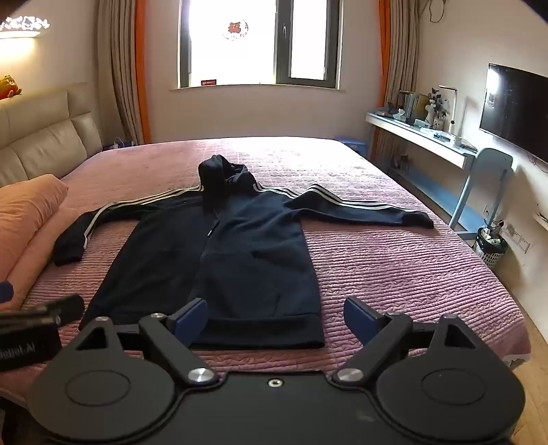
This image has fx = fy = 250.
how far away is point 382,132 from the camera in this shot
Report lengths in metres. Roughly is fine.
2.41 m
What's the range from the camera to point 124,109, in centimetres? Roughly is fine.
184 cm
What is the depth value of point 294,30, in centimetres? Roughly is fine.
185 cm
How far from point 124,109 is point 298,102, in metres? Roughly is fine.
1.68 m
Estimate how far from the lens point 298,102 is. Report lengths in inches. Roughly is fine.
88 in
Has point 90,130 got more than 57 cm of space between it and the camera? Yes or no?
Yes
